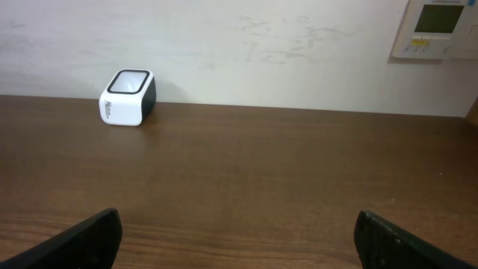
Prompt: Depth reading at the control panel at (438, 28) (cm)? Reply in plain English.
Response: It's roughly 52.5cm from the lens.

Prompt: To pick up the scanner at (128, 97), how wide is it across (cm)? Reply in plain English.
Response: About 11.7cm across.

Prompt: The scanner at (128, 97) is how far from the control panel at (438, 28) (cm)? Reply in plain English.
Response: Somewhere around 68.2cm.

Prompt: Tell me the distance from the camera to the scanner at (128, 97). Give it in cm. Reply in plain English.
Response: It's 49.4cm away.

